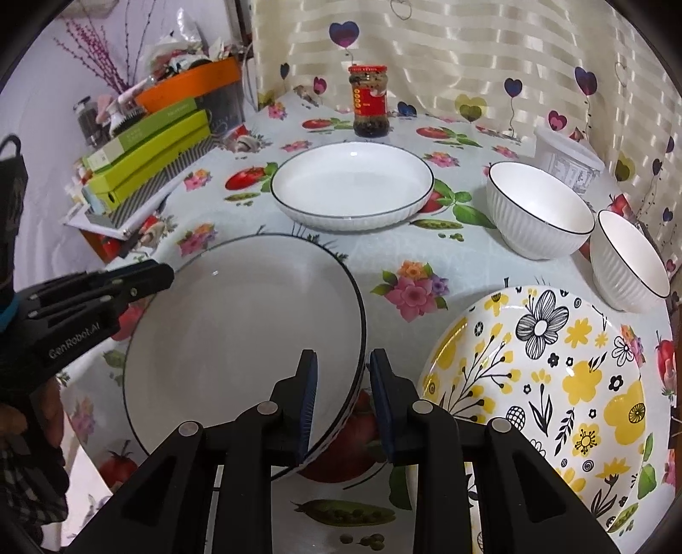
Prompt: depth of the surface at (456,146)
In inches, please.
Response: Looks like 14.6 in.

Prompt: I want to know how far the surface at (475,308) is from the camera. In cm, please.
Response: It's roughly 12.8 cm from the lens.

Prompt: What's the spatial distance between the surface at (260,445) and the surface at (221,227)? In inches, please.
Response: Somewhere around 10.8 in.

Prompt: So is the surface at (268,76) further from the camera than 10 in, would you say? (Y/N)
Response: Y.

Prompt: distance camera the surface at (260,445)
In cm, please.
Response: Roughly 6.1 cm.

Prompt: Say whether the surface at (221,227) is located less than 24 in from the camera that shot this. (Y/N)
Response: Y.

